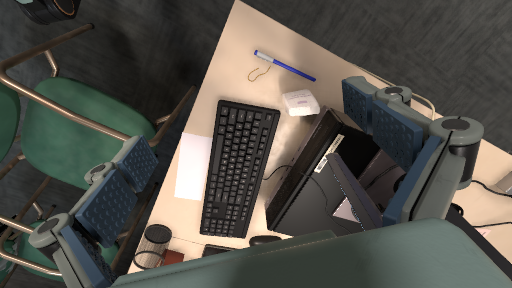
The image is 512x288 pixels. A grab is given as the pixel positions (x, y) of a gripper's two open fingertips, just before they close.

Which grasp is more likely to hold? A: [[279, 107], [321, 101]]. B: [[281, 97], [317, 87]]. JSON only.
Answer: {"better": "A", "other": "misses"}

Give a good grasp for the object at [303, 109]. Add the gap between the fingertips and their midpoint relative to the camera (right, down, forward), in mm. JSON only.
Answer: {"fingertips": [[280, 110], [320, 99]], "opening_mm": 84, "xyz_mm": [92, -80, 501]}

